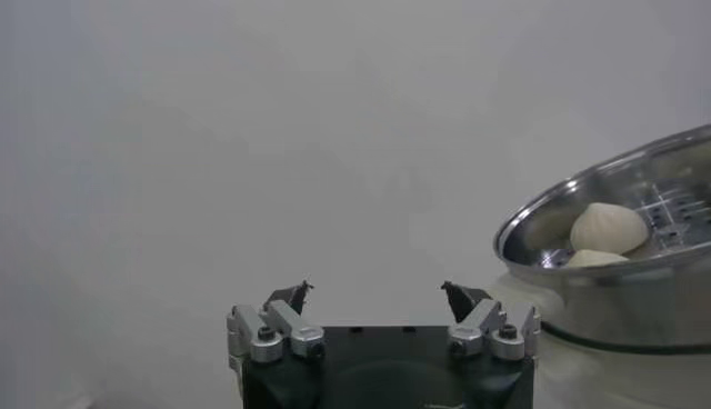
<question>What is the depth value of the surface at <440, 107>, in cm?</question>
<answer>60.9 centimetres from the camera.</answer>
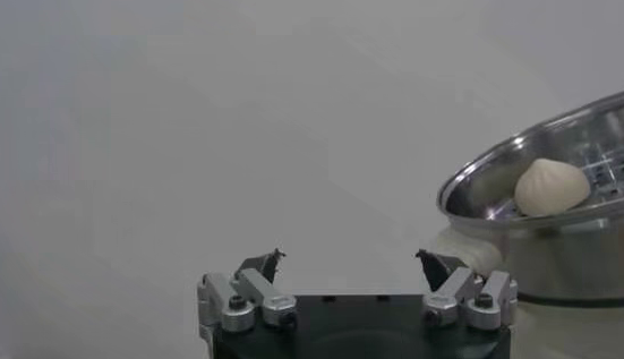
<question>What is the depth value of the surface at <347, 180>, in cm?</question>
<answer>61.4 centimetres from the camera.</answer>
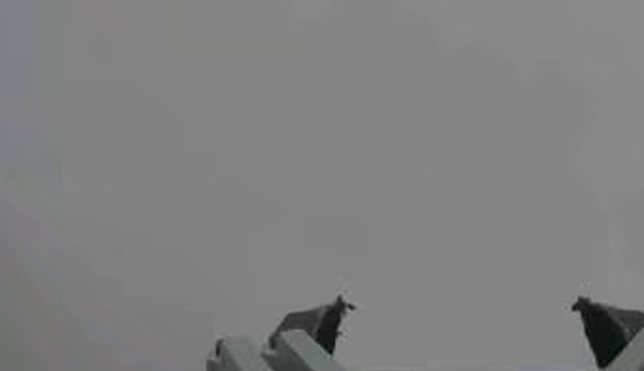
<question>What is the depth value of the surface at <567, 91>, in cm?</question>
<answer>57.2 centimetres from the camera.</answer>
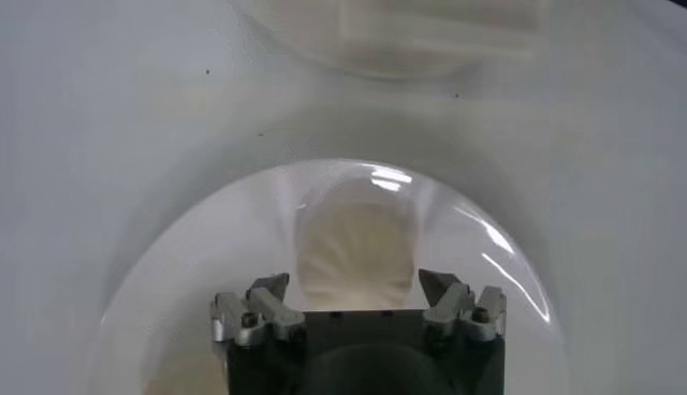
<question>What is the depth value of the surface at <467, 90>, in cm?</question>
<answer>28.2 centimetres from the camera.</answer>
